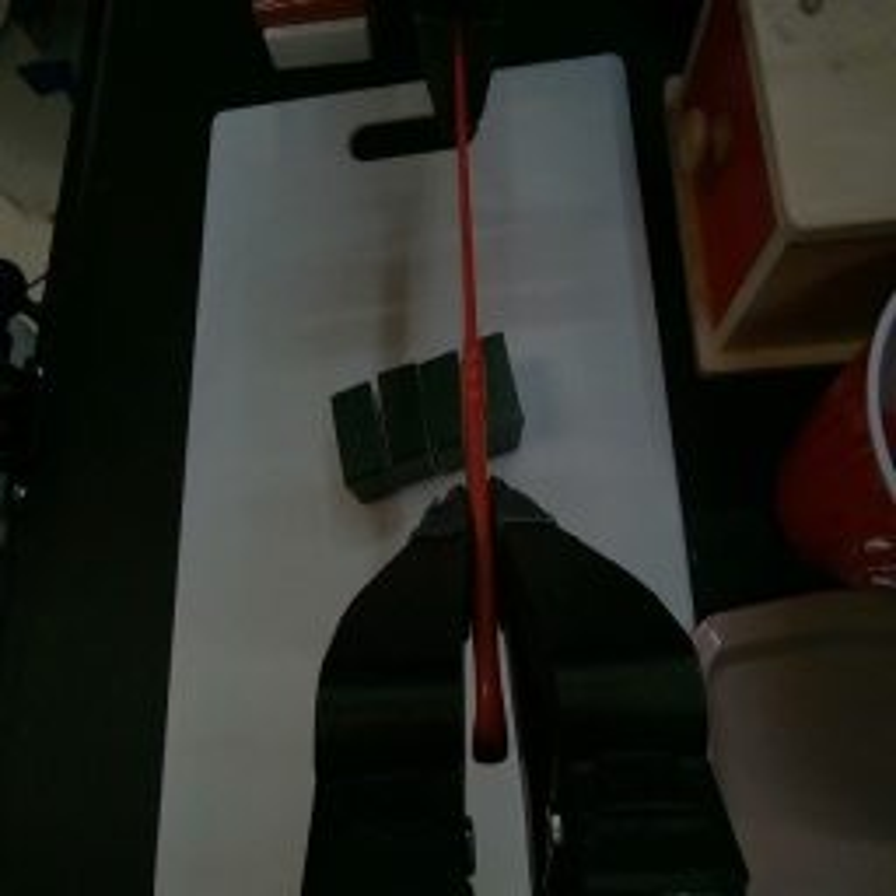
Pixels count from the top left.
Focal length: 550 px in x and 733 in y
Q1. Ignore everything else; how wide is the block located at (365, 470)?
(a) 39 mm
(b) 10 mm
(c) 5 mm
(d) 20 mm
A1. (d) 20 mm

